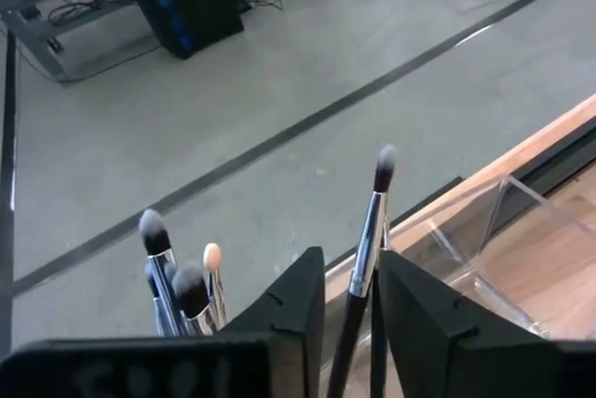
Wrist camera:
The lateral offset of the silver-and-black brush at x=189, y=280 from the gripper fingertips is 4.7 cm left.
